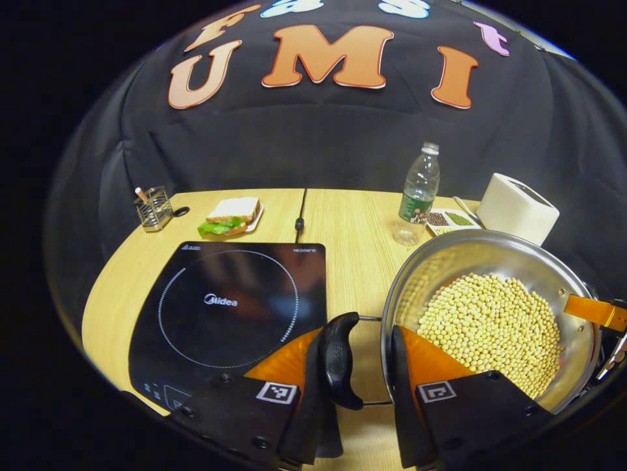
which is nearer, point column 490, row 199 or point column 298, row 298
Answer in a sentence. That would be point column 298, row 298.
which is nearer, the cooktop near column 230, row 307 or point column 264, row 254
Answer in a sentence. That would be the cooktop near column 230, row 307.
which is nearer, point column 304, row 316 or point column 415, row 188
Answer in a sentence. That would be point column 304, row 316.
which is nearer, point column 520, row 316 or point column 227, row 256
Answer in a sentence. That would be point column 520, row 316.
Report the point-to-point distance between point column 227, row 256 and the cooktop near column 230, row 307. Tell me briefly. Somewhere around 109 millimeters.
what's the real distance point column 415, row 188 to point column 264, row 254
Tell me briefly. approx 251 millimeters
